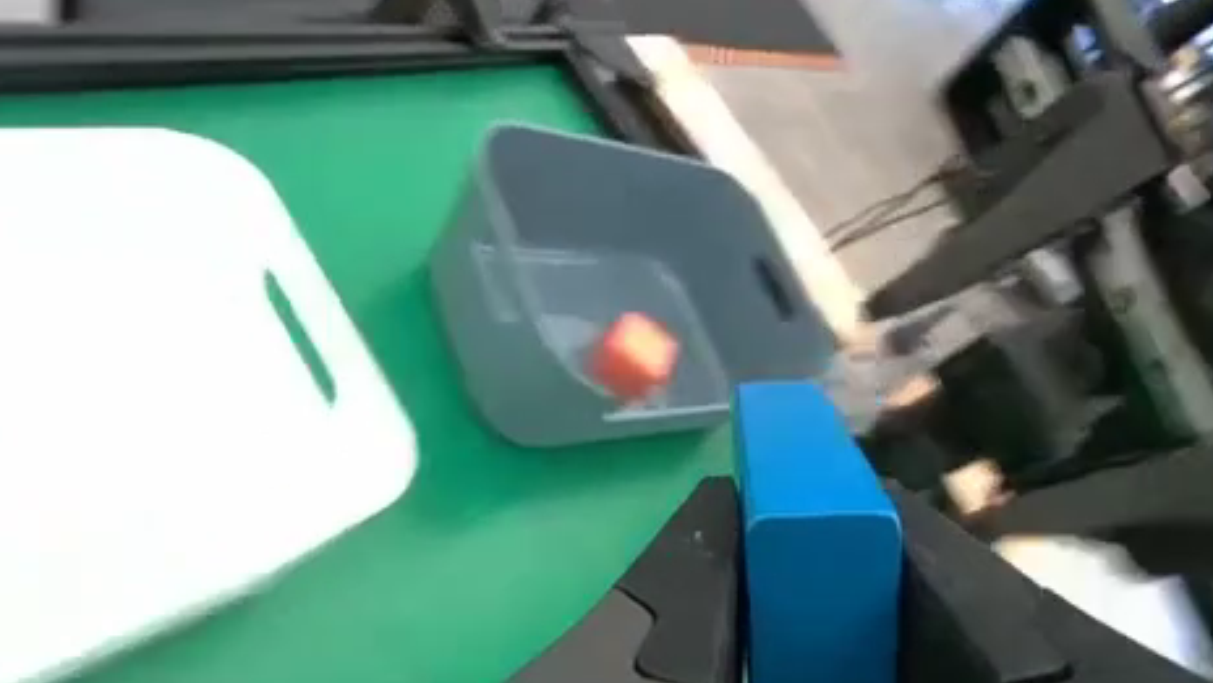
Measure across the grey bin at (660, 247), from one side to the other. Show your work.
Real size ≈ 14.7 cm
Opposite edges: (610, 138), (650, 431)
Size in the image = √((650 − 610)² + (431 − 138)²) = 296 px
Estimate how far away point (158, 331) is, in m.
0.280
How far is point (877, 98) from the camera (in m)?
3.440
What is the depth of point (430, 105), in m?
0.464
